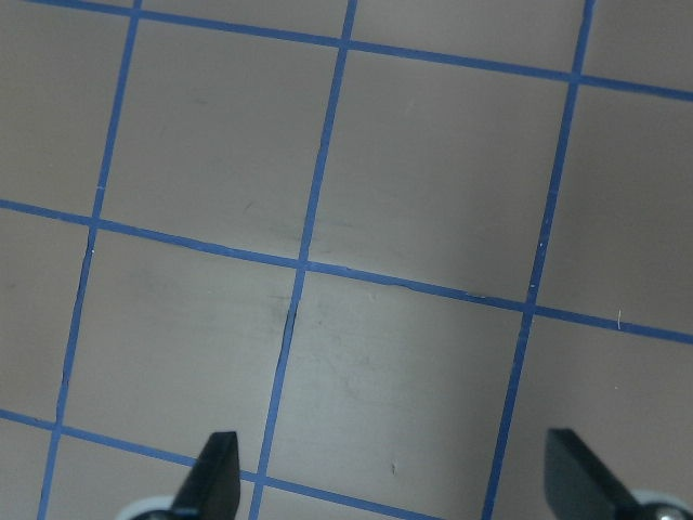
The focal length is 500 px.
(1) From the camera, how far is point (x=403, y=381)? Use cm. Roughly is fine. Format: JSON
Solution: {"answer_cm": 53}
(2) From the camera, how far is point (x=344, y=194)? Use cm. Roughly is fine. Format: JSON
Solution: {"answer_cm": 53}
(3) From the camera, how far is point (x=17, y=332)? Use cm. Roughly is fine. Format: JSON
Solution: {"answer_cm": 57}
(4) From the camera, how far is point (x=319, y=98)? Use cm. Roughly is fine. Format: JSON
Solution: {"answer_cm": 53}
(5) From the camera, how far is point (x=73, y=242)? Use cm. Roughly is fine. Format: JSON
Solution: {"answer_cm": 56}
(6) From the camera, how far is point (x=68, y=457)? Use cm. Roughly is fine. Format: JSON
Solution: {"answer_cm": 57}
